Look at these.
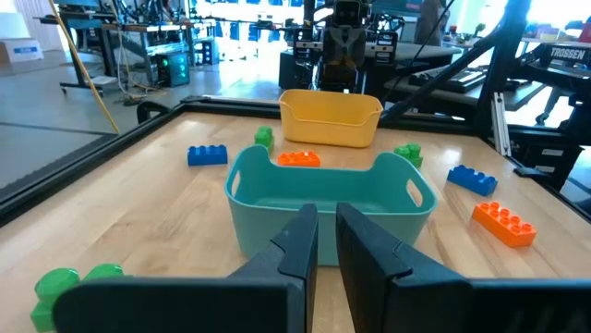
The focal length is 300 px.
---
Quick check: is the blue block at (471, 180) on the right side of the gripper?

Yes.

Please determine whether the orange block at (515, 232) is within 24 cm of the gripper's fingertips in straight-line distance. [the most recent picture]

No.

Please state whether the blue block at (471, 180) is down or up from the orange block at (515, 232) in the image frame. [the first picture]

up

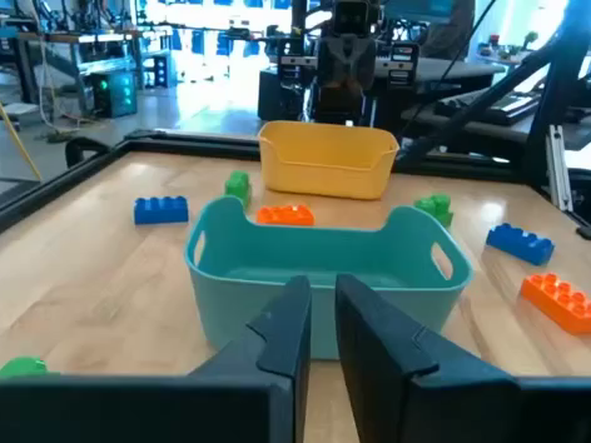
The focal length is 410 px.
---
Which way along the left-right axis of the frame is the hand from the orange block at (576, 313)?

left

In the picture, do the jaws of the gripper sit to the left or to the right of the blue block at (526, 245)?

left

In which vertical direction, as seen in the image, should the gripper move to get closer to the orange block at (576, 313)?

down

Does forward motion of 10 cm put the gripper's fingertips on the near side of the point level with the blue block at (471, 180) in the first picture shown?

Yes.

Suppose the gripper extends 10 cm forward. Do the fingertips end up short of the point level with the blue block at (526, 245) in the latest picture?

Yes.

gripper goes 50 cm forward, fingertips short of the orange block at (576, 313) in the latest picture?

No.

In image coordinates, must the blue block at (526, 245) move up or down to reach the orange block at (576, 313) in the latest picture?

down

